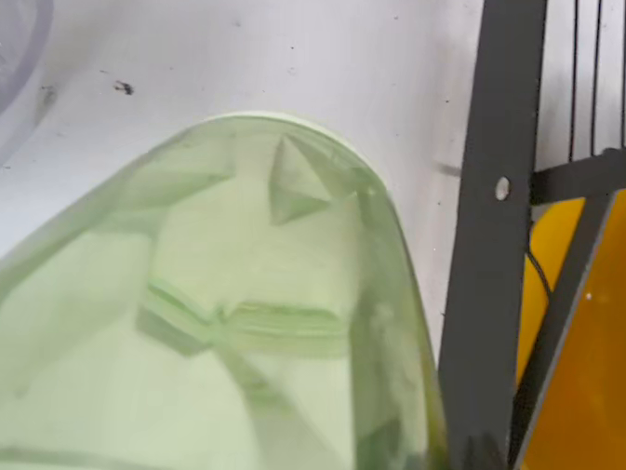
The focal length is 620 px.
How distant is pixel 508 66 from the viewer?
0.239 meters

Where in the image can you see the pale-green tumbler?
(93, 407)

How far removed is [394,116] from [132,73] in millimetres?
108

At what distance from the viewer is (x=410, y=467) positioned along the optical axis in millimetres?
88

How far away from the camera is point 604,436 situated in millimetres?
233

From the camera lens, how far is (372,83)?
27.7 cm

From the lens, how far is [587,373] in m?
0.249

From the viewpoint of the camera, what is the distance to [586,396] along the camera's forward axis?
0.247 meters

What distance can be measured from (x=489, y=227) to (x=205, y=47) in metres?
0.131

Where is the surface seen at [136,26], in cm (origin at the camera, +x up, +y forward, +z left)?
(7.6, 25.0, 6.6)

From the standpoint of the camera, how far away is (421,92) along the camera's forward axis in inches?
11.17

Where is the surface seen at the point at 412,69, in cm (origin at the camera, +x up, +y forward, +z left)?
(7.2, 28.4, -4.7)

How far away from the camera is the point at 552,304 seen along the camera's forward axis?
196 mm
